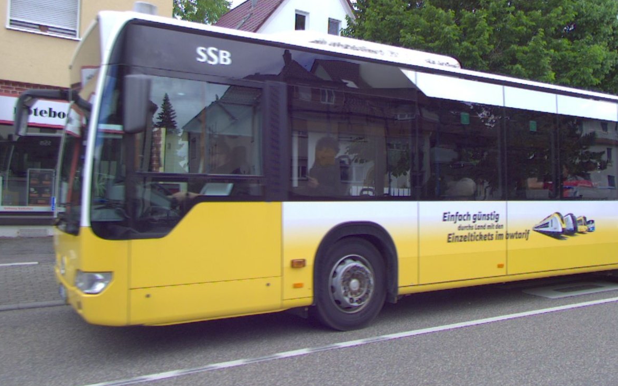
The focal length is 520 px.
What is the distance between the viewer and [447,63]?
645 cm

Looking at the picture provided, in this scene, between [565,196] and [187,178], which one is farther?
[565,196]

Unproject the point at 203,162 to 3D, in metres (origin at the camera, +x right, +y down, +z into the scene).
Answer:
(-0.93, -0.26, 4.46)

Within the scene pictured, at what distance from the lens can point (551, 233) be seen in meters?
7.17

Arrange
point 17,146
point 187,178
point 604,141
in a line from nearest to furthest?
point 187,178, point 604,141, point 17,146

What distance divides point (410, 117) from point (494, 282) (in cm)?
293

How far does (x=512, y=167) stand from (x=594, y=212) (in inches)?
67.3

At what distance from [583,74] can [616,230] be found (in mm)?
6323

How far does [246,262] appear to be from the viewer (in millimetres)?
4698

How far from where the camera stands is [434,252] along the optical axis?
5.97 metres

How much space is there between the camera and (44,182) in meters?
11.9

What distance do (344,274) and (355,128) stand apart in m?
3.53

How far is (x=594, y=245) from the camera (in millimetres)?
7744

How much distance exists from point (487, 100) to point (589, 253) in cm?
288

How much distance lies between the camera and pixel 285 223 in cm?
491

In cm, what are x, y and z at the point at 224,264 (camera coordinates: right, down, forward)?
(-76, 61, 459)

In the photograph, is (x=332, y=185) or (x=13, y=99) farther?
(x=13, y=99)

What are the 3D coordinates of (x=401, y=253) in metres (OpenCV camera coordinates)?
(1.03, 0.64, 5.83)

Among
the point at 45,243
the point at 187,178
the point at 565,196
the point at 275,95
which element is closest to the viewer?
the point at 187,178

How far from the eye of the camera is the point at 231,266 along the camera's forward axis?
463cm

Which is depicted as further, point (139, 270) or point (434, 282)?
point (434, 282)

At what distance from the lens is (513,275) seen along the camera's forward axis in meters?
6.76

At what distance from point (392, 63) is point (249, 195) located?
7.26ft
